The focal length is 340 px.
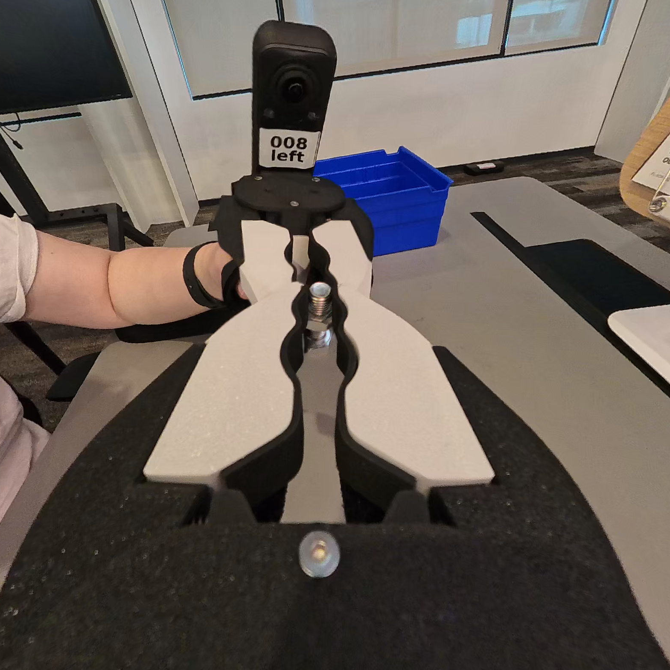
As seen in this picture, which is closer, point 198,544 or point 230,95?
point 198,544

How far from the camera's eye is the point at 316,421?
0.328 m

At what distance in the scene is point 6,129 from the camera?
2152 millimetres

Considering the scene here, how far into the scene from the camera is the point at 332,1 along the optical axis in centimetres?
211.4

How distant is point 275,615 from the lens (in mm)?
45

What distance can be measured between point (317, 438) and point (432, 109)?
9.782ft

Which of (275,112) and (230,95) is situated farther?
(230,95)

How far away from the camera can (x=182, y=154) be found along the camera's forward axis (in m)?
2.481

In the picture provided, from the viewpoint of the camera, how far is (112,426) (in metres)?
0.070

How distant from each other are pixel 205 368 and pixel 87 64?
168.4 centimetres

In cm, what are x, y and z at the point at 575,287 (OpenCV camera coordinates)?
(29.8, -6.1, 43.8)

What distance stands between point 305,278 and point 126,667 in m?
0.200

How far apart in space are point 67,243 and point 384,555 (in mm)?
458

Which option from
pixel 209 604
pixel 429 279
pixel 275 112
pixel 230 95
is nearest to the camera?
pixel 209 604

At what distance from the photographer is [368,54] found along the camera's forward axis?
2328 millimetres

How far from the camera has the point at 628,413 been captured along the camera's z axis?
309 mm

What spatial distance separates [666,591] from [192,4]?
308.0 cm

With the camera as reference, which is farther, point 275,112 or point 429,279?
point 429,279

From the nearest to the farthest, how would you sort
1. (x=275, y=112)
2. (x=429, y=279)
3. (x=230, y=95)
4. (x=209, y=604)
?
1. (x=209, y=604)
2. (x=275, y=112)
3. (x=429, y=279)
4. (x=230, y=95)

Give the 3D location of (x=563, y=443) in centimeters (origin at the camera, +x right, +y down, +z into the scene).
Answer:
(18.5, 8.6, 29.3)

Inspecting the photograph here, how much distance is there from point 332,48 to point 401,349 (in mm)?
173

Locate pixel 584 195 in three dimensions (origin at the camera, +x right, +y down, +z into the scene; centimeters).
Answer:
(168.0, -95.6, 233.5)

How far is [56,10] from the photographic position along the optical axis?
41.02 inches
